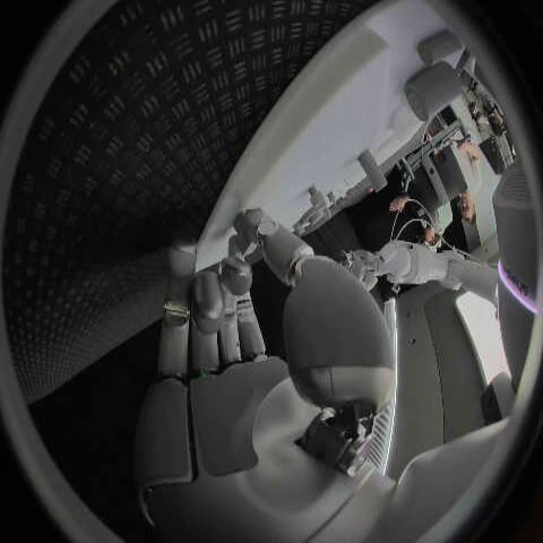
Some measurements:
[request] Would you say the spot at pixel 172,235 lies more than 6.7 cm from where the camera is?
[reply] yep
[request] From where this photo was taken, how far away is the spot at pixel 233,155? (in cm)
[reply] 7.4 cm
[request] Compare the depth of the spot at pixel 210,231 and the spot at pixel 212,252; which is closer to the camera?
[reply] the spot at pixel 210,231
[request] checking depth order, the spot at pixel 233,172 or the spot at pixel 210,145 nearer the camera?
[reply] the spot at pixel 210,145
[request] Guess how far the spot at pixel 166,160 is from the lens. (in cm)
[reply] 5.1 cm
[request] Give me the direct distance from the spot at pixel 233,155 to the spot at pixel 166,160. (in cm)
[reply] 3.6 cm
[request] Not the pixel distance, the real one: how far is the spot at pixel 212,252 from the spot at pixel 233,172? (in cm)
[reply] 8.5 cm
